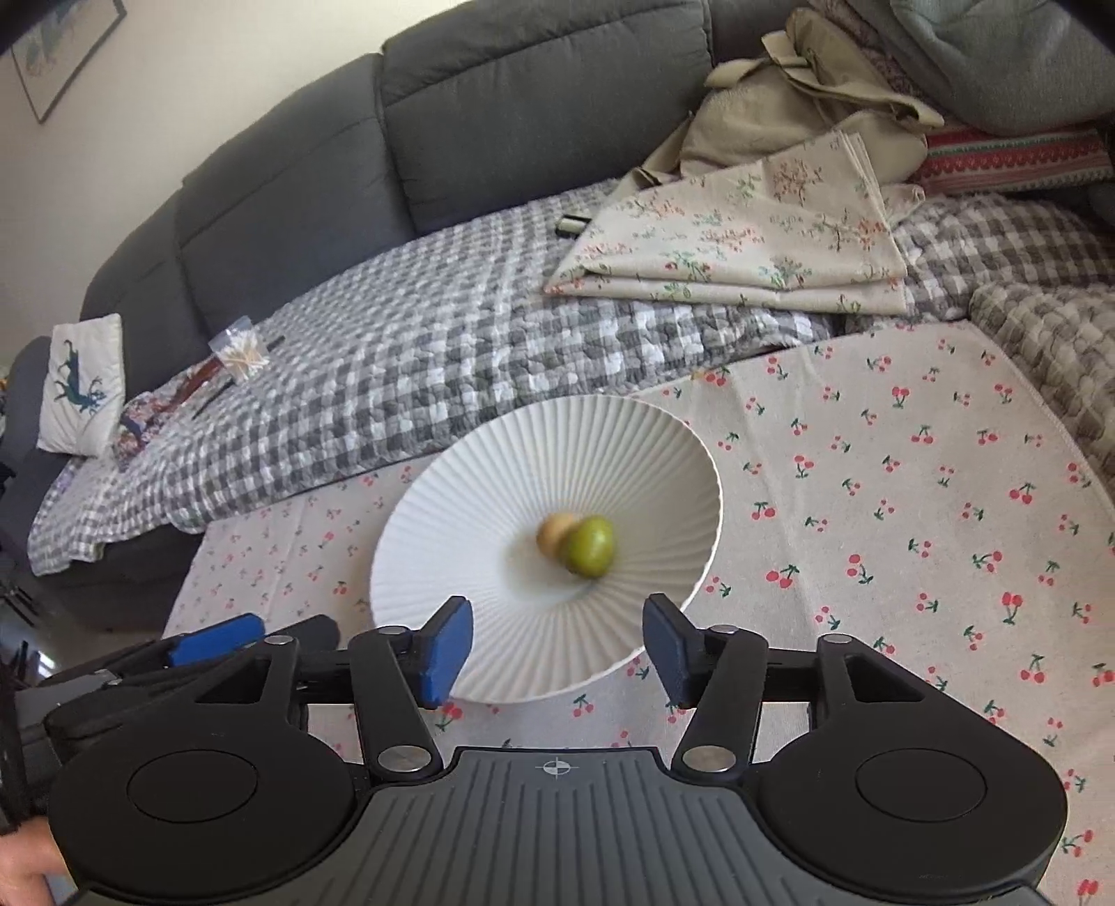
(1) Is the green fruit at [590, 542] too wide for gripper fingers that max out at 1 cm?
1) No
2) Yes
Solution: 2
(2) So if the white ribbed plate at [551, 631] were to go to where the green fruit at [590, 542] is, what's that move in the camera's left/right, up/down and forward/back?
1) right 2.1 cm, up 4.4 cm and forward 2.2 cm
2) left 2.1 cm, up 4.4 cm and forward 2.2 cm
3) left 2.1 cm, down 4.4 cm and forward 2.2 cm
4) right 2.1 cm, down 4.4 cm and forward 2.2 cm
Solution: 1
